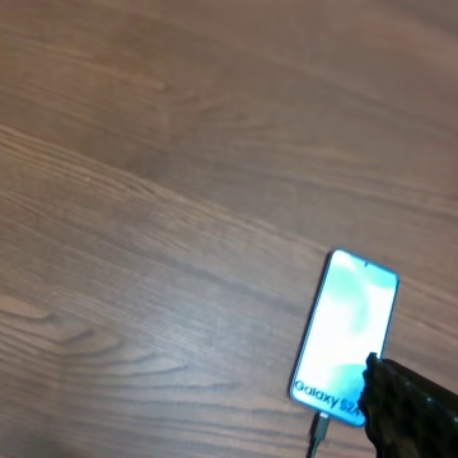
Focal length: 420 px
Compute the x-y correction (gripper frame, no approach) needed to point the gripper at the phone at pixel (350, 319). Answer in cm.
17.6 cm to the right; 18.7 cm down

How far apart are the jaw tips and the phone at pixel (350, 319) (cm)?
roughly 36.2 cm

